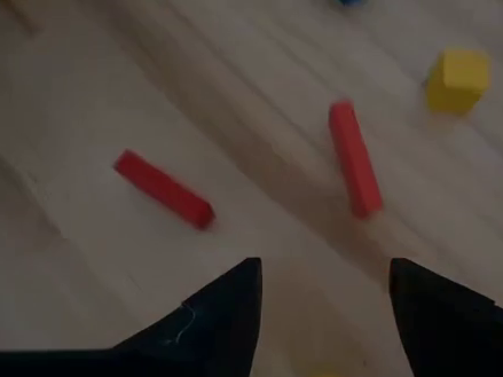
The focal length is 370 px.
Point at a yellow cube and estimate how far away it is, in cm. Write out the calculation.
Location: (458, 80)
Edges: (458, 49), (458, 114)
Apparent size = 114 − 49 = 65 px
Real size ≈ 4.2 cm
Depth = focal length × real size ÷ apparent size = 370 × 4.2 ÷ 65 = 23.9 cm
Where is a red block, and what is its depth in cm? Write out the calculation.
Location: (362, 187)
Edges: (339, 102), (369, 215)
Apparent size = √((369 − 339)² + (215 − 102)²) = 117 px
Real size ≈ 7.4 cm
Depth = focal length × real size ÷ apparent size = 370 × 7.4 ÷ 117 = 23.4 cm
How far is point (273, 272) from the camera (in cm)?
22.9
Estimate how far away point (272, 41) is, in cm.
27.7
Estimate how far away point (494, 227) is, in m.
0.24
